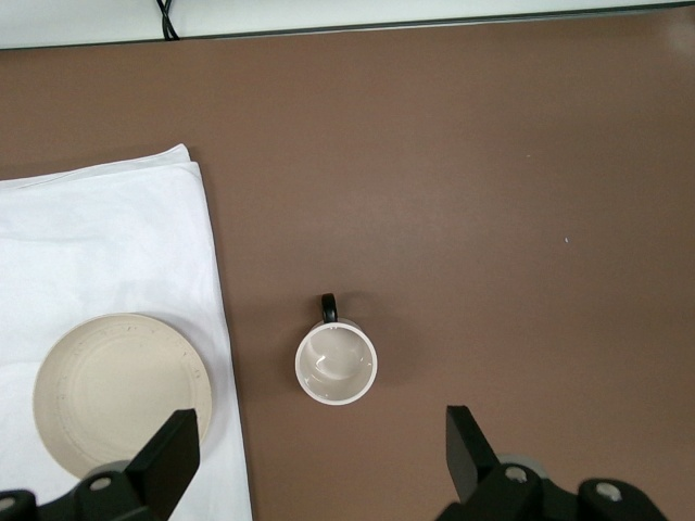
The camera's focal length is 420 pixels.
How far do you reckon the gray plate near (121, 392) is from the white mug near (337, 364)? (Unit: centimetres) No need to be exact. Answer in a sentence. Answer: The segment joining the gray plate near (121, 392) and the white mug near (337, 364) has a length of 29 cm.
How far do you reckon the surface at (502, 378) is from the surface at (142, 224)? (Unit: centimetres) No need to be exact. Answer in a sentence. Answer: The segment joining the surface at (502, 378) and the surface at (142, 224) has a length of 53 cm.
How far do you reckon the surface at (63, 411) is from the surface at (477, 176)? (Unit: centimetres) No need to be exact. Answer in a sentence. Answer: The segment joining the surface at (63, 411) and the surface at (477, 176) has a length of 63 cm.
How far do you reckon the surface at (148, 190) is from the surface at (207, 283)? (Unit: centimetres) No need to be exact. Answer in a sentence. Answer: The segment joining the surface at (148, 190) and the surface at (207, 283) has a length of 15 cm.
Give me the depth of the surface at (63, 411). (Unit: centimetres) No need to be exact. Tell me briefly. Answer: The surface at (63, 411) sits 54 cm from the camera.
